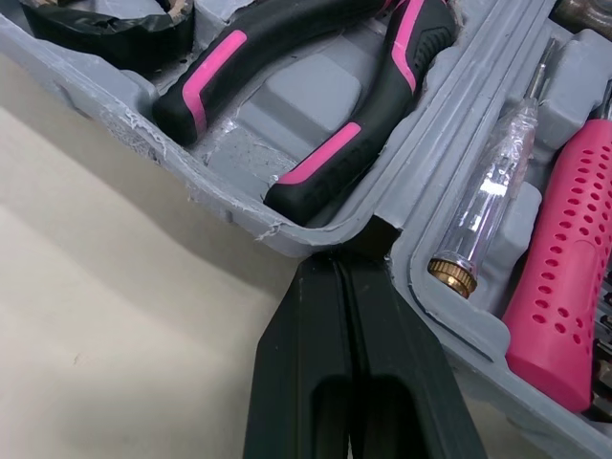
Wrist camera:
Is the spot at pixel (355, 321) nearer the camera than the spot at pixel (409, 222), or is it the reverse?
The spot at pixel (355, 321)
Range to the spot at pixel (524, 295)?
3.7 inches
Give me the depth of the spot at pixel (150, 188).
4.0 inches
is the spot at pixel (165, 251) further away than 2.3 inches from cam
Yes
Less than 1.3 inches from the camera: is that where the spot at pixel (182, 443) is?
No
